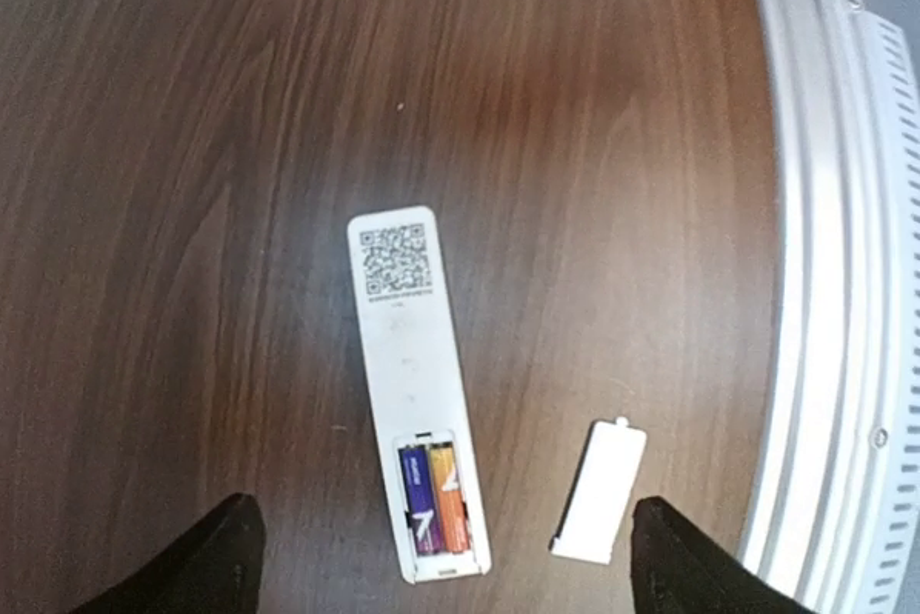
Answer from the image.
Judging by the picture, is the gripper right of the QR label or left of it?
Answer: right
If the orange-red battery seen at 443,456 were slid to the QR label, which way would it move in the image, down or up?
Answer: up
Would the bluish-purple battery seen at 425,522 be close enough for the gripper fingertips to reach if they can move at most 0.05 meters in a straight line?
Answer: No
